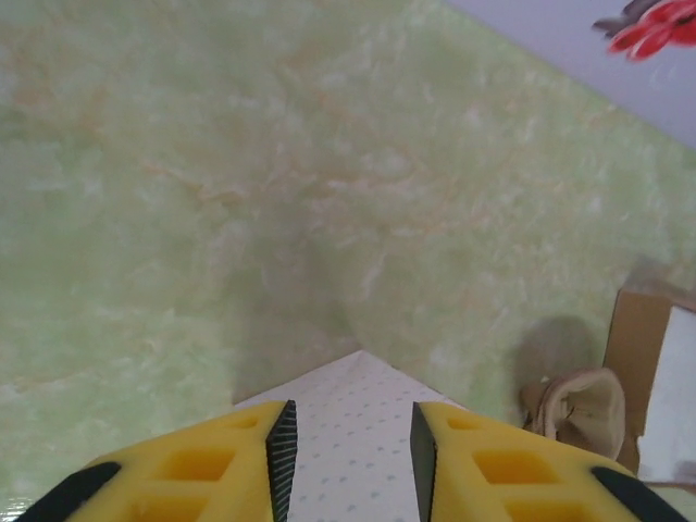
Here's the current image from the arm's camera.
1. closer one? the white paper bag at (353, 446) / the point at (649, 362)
The white paper bag at (353, 446).
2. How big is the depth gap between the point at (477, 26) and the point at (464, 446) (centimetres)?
Around 32.1 centimeters.
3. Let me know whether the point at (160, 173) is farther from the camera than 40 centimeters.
Nope.
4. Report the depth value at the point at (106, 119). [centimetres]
Around 27.5 centimeters.
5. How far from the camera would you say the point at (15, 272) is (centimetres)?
Around 25.9 centimeters.
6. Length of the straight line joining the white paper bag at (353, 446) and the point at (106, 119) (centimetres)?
Around 25.2 centimeters.
